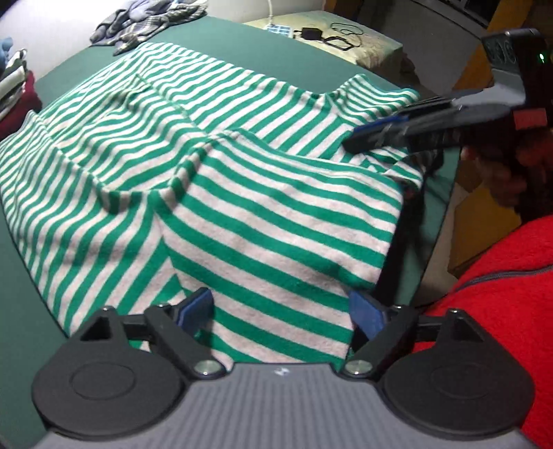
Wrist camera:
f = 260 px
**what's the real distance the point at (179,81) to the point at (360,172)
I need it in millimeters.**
Around 257 millimeters

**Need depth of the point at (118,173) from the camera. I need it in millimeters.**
Around 181 millimeters

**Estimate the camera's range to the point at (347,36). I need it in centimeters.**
Around 76.9 centimeters

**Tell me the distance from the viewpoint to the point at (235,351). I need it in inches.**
Around 5.3 inches

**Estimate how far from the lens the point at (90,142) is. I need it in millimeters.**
Around 192 millimeters

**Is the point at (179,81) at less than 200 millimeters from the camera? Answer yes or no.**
No

